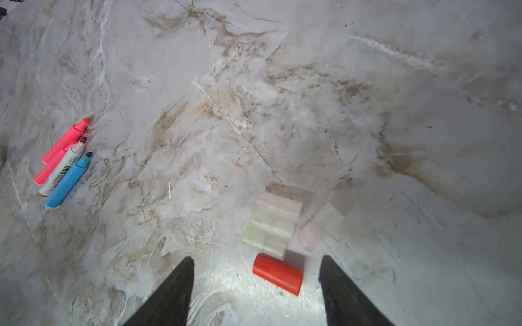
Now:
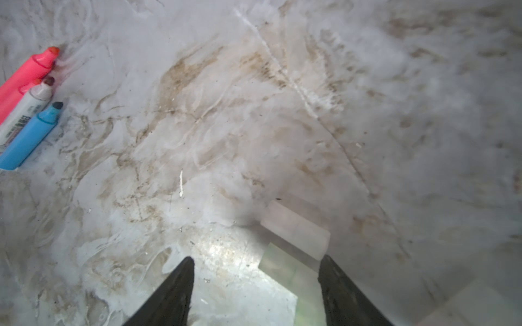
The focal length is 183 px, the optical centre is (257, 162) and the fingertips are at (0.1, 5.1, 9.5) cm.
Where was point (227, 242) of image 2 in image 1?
[199, 222]
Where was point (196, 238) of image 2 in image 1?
[181, 224]
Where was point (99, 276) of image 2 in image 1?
[118, 272]
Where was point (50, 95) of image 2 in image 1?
[83, 149]
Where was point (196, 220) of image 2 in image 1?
[180, 212]
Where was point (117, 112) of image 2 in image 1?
[127, 152]
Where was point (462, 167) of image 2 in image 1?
[311, 146]
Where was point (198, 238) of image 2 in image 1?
[182, 225]
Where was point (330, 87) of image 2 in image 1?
[244, 115]
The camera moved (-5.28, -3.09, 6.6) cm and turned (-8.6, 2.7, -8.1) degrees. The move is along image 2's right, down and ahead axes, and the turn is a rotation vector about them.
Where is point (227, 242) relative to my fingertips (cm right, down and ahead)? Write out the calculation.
Same point in image 1: (199, 222)
Lens distortion: small
With the camera's turn undone = (199, 222) rotated by (8.6, -2.7, 8.1) degrees = (186, 185)
Disparity in y = 185 - 242 = -57 px
Pixels from centre = 185 - 162 = 23 px
Depth = (focal length * move down - pixels from centre * move ahead) / disparity = (183 * (-3.09) - 23 * 6.6) / (-57) = (-565.47 - 151.8) / (-57) = -717.27 / (-57) = 12.6 cm
Right of the camera ~ -2.1 cm
Down from the camera ~ 5.2 cm
From the fingertips = (right, down, depth) - fingertips = (-2.1, 5.2, 12.6) - (0.1, 5.1, 9.5) = (-2.2, 0.1, 3.1) cm
Is that point where the fingertips would close? no
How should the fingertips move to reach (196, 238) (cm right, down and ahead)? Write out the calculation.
Same point in image 1: (181, 224)
Lens distortion: small
With the camera's turn undone = (181, 224) rotated by (8.6, -2.7, 8.1) degrees = (167, 184)
Disparity in y = 184 - 238 = -54 px
Pixels from centre = 184 - 162 = 22 px
Depth = (focal length * move down - pixels from centre * move ahead) / disparity = (183 * (-3.09) - 22 * 6.6) / (-54) = (-565.47 - 145.2) / (-54) = -710.67 / (-54) = 13.2 cm
Right of the camera ~ -4.3 cm
Down from the camera ~ 5.1 cm
From the fingertips = (right, down, depth) - fingertips = (-4.3, 5.1, 13.2) - (0.1, 5.1, 9.5) = (-4.4, 0.0, 3.7) cm
Is that point where the fingertips would close? no
